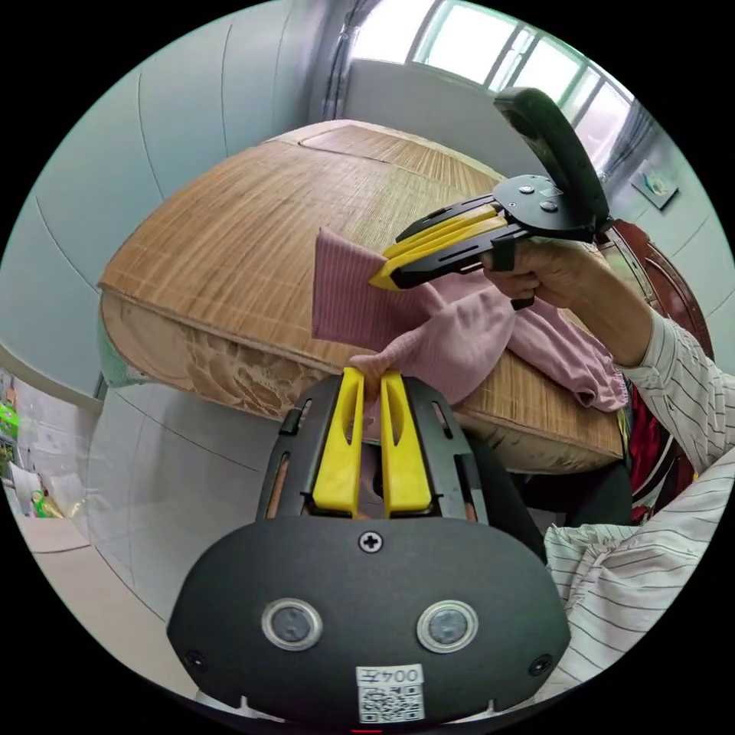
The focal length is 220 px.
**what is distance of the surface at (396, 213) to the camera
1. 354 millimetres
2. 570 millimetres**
2.

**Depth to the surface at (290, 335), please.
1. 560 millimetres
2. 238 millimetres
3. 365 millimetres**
3.

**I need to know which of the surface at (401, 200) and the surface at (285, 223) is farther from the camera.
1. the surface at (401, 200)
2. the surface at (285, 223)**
1.

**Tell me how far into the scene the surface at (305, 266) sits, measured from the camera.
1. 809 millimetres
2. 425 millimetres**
2.

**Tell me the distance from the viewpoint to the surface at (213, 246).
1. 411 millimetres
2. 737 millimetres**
1.

